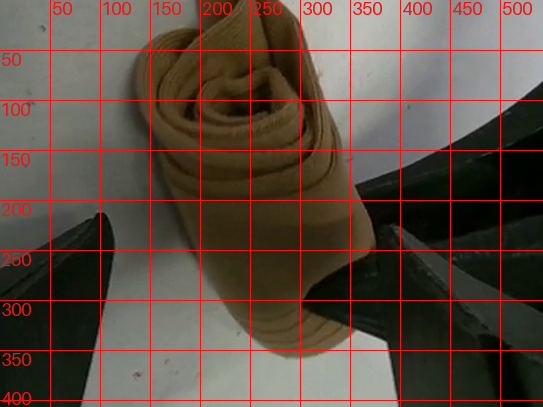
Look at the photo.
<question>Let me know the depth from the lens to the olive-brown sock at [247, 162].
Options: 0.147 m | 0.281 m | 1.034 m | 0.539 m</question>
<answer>0.147 m</answer>
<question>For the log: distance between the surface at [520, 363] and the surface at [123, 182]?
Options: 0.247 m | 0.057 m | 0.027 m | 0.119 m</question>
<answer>0.119 m</answer>
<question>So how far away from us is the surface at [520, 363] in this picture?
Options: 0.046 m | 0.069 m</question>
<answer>0.069 m</answer>
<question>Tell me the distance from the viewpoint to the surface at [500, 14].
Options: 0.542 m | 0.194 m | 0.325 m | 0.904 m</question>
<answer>0.325 m</answer>
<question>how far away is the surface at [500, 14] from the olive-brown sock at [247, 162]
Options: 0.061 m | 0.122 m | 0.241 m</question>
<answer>0.241 m</answer>
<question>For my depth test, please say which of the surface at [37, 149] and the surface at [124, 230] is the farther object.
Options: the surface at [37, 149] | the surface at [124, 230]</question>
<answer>the surface at [124, 230]</answer>
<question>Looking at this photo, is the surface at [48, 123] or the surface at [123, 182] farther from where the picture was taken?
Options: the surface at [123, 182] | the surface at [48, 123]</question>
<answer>the surface at [123, 182]</answer>
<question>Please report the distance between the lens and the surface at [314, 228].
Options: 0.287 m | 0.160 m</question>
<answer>0.160 m</answer>
